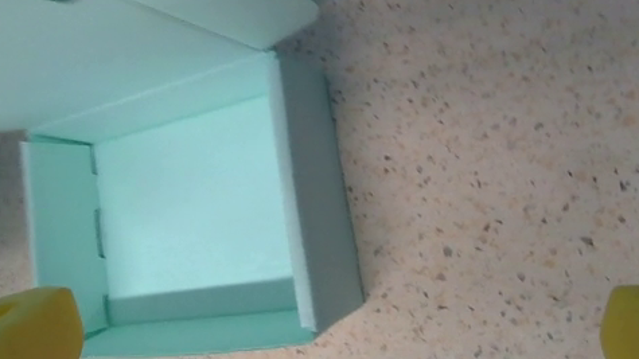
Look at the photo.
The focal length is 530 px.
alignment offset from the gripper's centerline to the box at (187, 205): Left by 73 mm / down by 82 mm.
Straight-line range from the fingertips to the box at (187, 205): 182 mm.
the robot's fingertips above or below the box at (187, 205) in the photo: Below.
